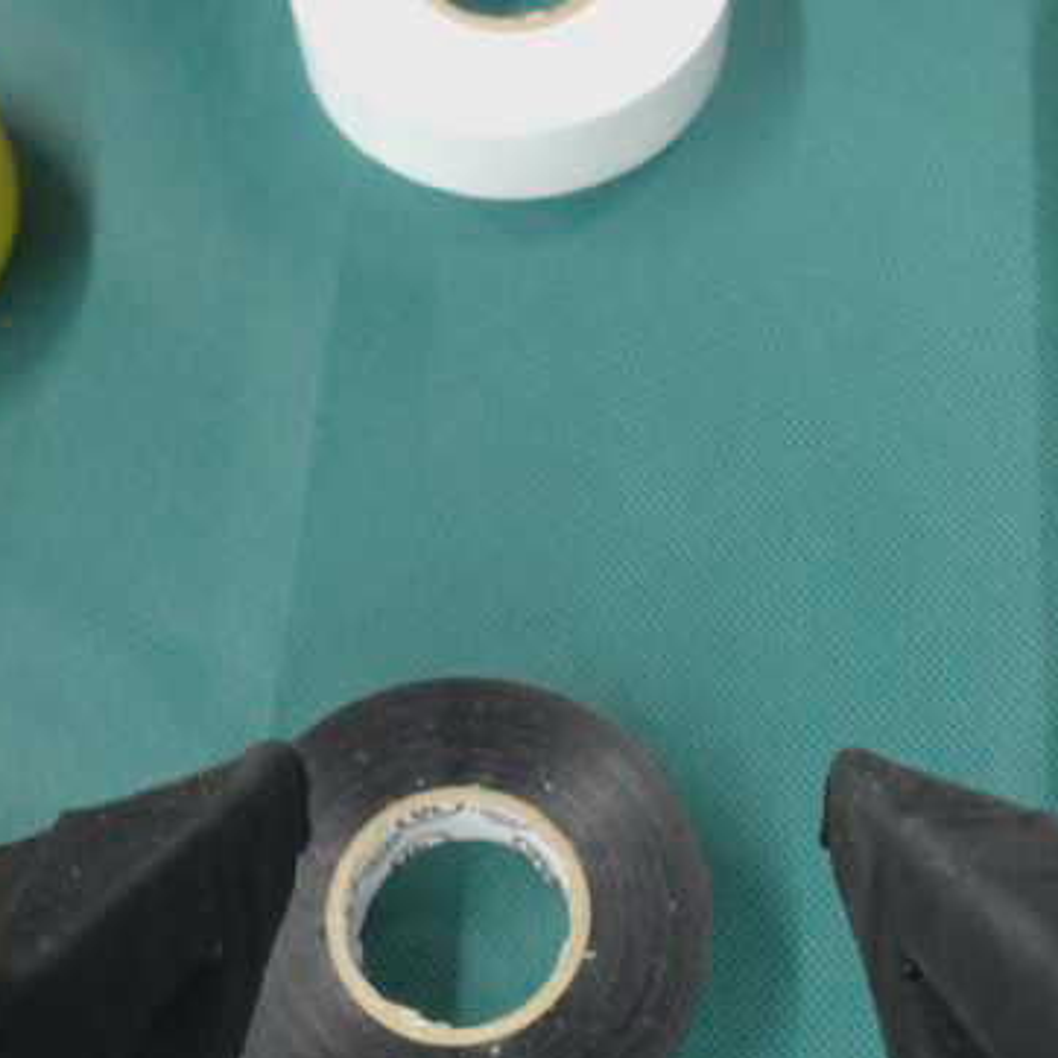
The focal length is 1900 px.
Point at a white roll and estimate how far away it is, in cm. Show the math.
Position in the image: (539, 103)
Opposite edges: (322, 99), (705, 99)
Span in the image = 705 - 322 = 383 px
Actual span: about 6.5 cm
Depth = focal length * actual span / span in the image = 1900 * 6.5 / 383 = 32.2 cm
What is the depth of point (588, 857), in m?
0.267
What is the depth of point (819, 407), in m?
0.312
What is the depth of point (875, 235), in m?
0.323
